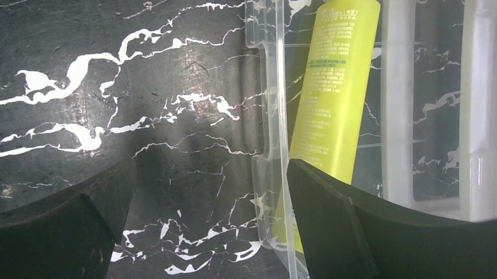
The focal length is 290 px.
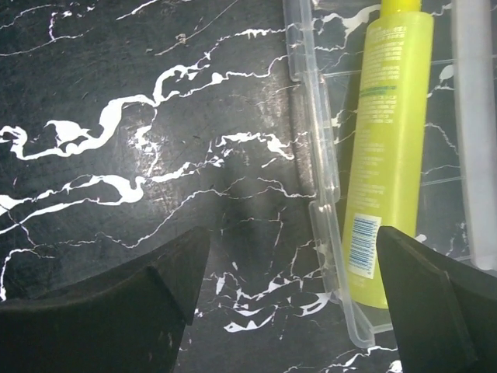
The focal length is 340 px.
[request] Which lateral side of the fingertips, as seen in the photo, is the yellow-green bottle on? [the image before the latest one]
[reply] Right
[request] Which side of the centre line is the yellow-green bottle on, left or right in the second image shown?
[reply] Right
